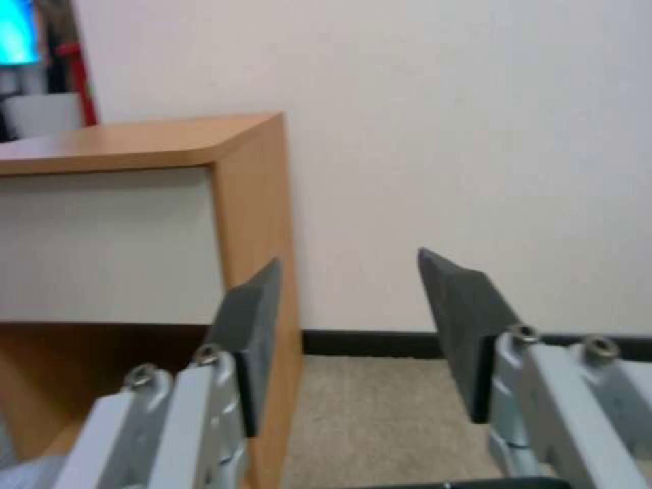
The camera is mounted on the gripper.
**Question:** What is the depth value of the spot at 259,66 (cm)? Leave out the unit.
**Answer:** 66.1

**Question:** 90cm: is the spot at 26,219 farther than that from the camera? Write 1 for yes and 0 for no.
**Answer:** 0

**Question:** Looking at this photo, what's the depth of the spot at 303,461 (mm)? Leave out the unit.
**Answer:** 614

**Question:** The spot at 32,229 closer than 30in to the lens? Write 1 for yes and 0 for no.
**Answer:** 1

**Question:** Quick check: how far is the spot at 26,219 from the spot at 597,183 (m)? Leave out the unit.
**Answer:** 0.960

